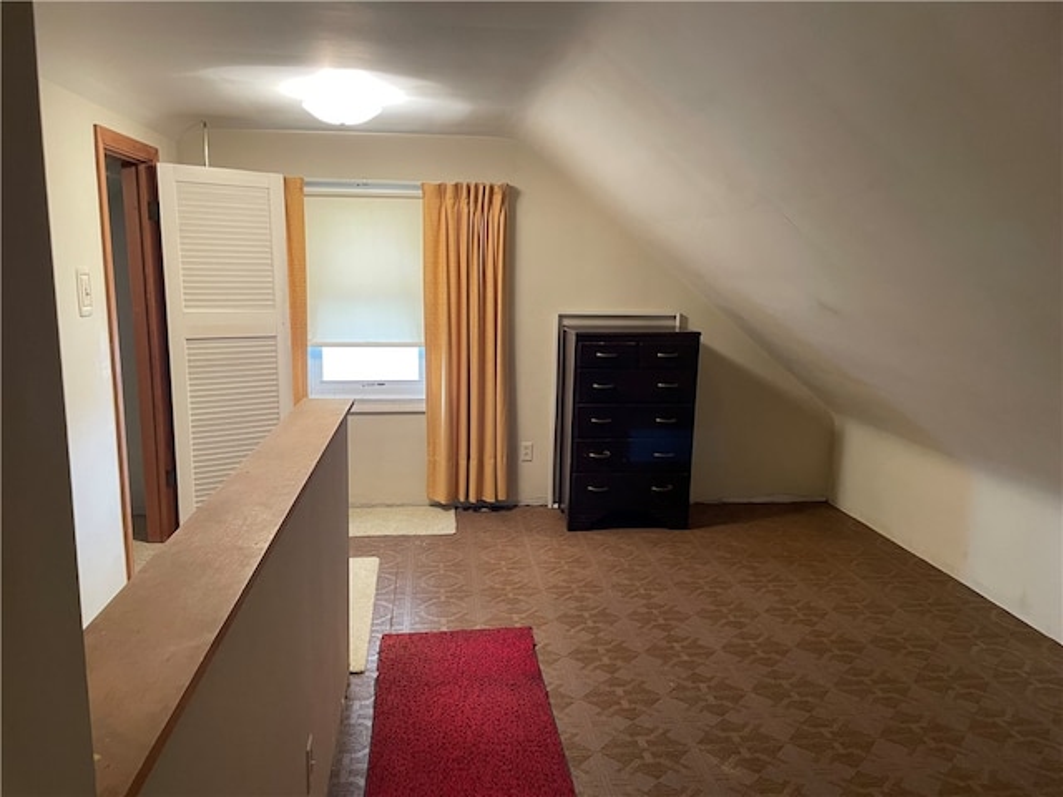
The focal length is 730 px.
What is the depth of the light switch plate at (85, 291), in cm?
270.9
